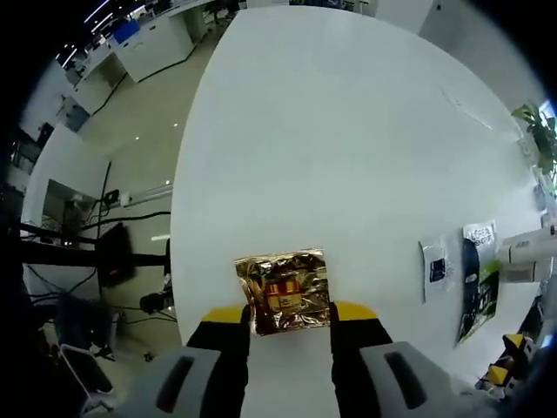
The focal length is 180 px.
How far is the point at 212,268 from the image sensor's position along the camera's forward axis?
0.132 m

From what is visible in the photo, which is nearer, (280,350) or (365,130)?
(280,350)

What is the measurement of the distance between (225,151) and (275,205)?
0.069m

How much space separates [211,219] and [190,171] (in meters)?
0.054

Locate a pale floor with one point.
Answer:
[139, 131]

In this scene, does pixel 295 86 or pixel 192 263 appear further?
pixel 295 86

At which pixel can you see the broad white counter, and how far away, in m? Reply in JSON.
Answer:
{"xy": [348, 131], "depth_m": 0.158}

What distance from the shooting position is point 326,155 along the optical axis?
15.2 cm

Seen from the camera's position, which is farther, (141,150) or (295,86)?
(141,150)

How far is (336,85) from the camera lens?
0.566 ft

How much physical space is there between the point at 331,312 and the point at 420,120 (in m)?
0.249

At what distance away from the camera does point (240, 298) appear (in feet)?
0.419

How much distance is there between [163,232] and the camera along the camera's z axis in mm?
890

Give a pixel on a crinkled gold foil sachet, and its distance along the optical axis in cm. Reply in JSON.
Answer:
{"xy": [285, 292], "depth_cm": 10.6}

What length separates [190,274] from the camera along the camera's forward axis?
130 mm

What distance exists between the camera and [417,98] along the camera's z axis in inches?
6.97

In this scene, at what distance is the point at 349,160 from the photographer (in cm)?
15.1

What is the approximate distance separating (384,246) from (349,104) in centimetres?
15.2

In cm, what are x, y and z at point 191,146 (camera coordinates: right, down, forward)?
(-9.3, -7.2, 15.3)

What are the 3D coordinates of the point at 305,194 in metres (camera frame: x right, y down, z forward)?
(0.015, -0.020, 0.144)
